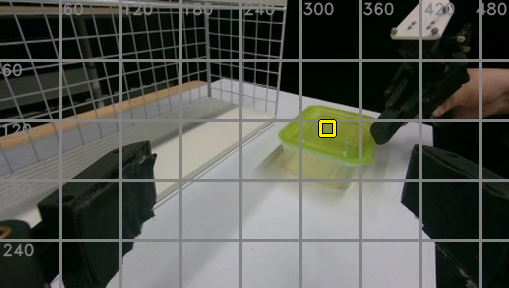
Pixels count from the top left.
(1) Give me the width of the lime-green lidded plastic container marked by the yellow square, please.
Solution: Roughly 109 mm
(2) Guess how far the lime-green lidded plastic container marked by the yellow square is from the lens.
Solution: Roughly 389 mm
